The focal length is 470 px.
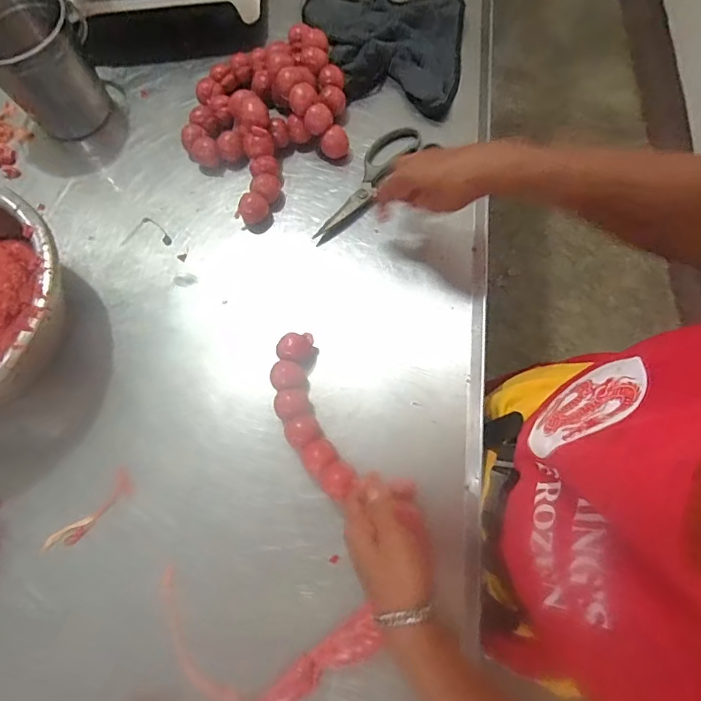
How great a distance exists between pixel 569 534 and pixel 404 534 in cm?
13.4

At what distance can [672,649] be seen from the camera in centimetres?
20.4

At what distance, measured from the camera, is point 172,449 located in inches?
20.16

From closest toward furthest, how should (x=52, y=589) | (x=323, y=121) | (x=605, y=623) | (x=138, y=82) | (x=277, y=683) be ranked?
(x=605, y=623)
(x=277, y=683)
(x=52, y=589)
(x=323, y=121)
(x=138, y=82)

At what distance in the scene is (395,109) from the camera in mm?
655

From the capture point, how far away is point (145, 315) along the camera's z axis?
1.866 ft

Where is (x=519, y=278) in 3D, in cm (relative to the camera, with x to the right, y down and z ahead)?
(51.1, -21.7, 141.6)

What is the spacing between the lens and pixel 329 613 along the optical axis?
453 millimetres

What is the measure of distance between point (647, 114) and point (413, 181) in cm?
169.9

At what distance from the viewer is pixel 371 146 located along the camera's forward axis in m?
0.620

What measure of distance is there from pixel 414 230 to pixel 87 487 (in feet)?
1.563

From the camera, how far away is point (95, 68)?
67.6cm

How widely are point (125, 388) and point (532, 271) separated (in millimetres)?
1225

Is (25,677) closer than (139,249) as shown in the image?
Yes

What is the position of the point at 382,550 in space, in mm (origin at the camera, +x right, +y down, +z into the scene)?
(26, 158, 371)

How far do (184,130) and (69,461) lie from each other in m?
0.436

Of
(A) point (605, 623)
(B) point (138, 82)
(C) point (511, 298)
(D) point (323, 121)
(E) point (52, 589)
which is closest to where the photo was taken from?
(A) point (605, 623)

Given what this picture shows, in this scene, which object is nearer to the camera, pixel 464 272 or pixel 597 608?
pixel 597 608

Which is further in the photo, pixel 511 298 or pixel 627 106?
pixel 627 106

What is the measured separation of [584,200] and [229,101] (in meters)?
0.469

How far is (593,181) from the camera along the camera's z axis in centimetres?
40.4

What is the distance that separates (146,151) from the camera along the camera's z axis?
2.170 feet

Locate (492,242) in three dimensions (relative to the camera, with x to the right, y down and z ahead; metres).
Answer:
(0.425, -0.325, 1.408)
